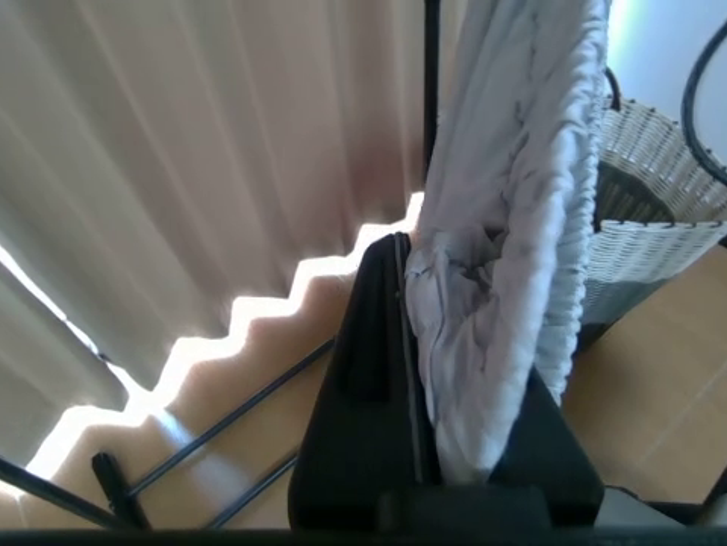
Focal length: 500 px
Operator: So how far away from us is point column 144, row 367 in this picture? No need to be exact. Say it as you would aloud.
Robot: one thousand sixty-nine millimetres
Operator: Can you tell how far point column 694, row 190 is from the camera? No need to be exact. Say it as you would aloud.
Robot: eight hundred ninety-four millimetres
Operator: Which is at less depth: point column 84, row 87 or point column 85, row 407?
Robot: point column 84, row 87
